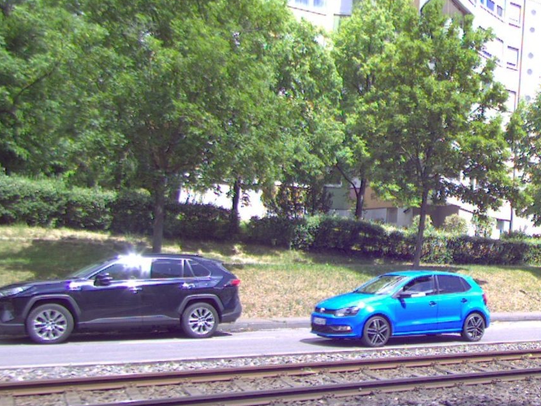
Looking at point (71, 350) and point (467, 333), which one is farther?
point (467, 333)

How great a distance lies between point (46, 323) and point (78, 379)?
4692mm

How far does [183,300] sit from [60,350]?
10.8 ft

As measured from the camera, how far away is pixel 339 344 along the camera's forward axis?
1099 centimetres

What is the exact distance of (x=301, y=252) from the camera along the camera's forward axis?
2560cm

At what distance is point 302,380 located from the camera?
282 inches

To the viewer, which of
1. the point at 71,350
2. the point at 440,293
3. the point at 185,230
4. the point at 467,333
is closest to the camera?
the point at 71,350

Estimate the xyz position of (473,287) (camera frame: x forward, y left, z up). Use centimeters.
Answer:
(1267, -425, -168)

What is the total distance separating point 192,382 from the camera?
794 centimetres

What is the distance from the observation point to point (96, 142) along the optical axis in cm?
1615

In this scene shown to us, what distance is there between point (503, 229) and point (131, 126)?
26186 millimetres

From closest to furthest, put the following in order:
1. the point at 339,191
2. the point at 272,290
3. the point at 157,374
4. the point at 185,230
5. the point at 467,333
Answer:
the point at 157,374
the point at 467,333
the point at 272,290
the point at 185,230
the point at 339,191

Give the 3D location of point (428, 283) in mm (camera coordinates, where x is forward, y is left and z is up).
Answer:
(12360, -3172, -1536)

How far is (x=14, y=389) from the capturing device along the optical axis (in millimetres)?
7571

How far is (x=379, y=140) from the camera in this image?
81.3 ft

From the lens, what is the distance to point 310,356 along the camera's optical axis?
31.4ft

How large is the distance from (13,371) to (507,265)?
2072 cm

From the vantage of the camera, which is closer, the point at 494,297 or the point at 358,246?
the point at 494,297

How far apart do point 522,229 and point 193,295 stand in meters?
28.5

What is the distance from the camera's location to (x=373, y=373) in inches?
340

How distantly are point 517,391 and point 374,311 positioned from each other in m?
4.94

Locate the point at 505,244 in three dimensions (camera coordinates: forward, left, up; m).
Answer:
(29.73, -11.59, -1.88)

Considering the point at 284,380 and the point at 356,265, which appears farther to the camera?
the point at 356,265
